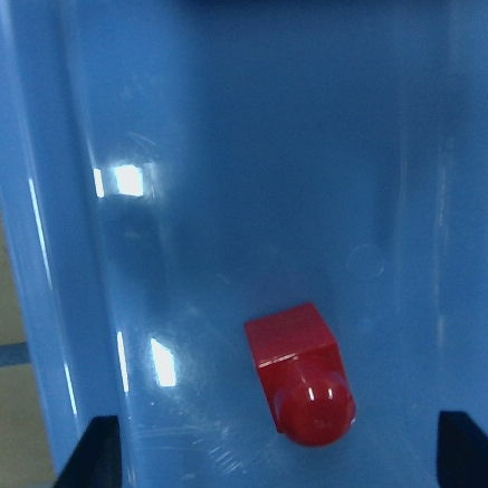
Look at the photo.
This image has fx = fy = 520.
What's the approach distance from the fingertips to the red block @ (293, 343), in centimeters? A rough figure will do.
Answer: 3
Which direction and how far sideways to align the fingertips with the red block @ (293, 343), in centimeters? A rough figure will do.
Answer: right 1
I want to point straight at the red block @ (293, 343). In my camera view, up or down?
Answer: up
